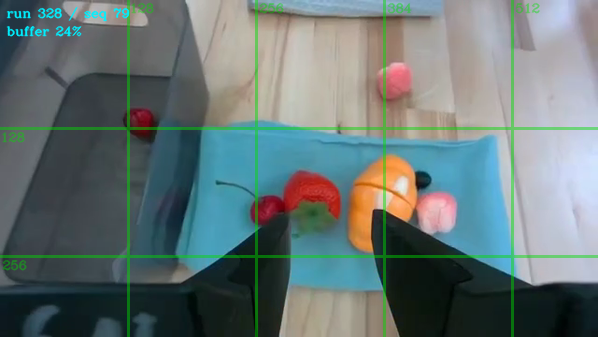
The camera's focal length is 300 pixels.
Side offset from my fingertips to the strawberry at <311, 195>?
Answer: Left by 0.4cm
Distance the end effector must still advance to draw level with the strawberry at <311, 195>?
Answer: Approximately 7.9cm
